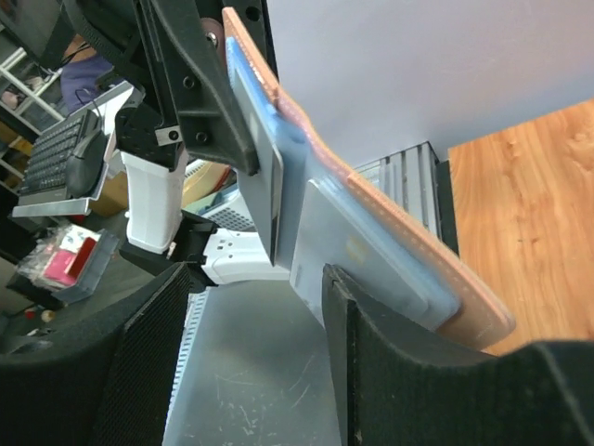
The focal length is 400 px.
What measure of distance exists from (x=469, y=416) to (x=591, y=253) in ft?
1.656

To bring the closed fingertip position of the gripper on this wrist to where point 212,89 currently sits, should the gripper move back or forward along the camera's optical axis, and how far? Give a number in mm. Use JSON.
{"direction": "forward", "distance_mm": 25}

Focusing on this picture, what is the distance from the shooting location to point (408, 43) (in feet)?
1.923

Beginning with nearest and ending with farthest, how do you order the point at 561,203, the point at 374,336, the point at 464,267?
the point at 374,336 < the point at 464,267 < the point at 561,203

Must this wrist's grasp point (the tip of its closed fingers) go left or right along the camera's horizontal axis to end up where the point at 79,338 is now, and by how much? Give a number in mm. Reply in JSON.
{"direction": "left", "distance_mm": 27}

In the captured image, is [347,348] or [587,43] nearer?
[347,348]

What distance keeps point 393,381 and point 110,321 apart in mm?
62

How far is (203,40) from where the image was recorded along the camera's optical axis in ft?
0.602

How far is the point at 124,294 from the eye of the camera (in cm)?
294.2

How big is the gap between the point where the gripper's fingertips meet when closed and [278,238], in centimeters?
3.3

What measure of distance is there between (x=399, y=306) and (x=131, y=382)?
75 mm

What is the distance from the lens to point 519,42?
0.562 meters

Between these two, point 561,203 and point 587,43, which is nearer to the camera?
point 561,203

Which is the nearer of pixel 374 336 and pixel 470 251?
pixel 374 336

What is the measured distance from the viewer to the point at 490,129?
66.9 cm

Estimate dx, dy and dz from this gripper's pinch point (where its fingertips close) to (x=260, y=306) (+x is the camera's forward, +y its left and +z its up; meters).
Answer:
(0.560, 0.051, -0.129)

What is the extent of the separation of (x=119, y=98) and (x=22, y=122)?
13.816ft

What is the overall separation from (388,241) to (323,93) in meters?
0.594

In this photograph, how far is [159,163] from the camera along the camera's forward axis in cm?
37.1

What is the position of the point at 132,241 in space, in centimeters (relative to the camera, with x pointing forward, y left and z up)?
(49.7, 21.1, -2.3)

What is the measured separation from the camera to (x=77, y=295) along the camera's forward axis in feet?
10.960

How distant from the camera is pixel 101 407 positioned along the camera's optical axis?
0.218ft

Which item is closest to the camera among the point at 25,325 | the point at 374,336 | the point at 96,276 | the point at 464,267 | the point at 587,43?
the point at 374,336

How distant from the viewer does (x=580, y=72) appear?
0.576 m

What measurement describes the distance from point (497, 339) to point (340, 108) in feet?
2.062

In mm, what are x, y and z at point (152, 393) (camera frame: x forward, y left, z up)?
(95, 35, -42)

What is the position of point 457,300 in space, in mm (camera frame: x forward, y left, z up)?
(104, -40, -20)
